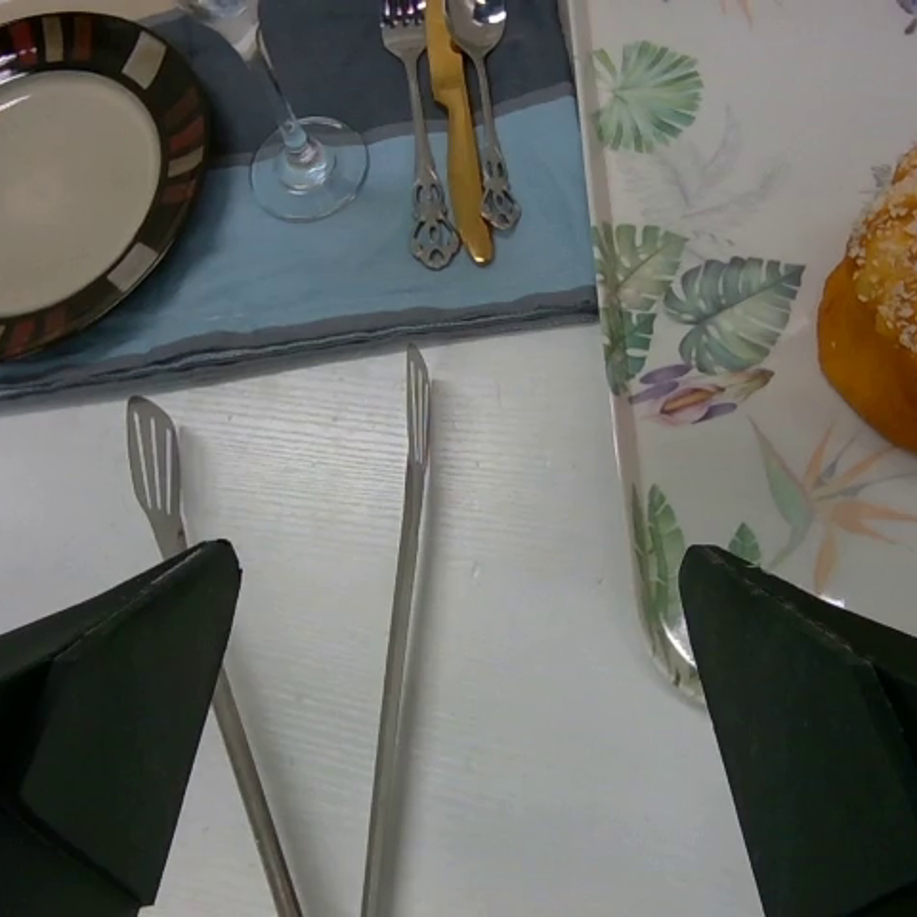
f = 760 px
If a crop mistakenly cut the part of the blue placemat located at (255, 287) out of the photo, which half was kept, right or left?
right
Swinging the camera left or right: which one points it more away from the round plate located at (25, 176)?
right
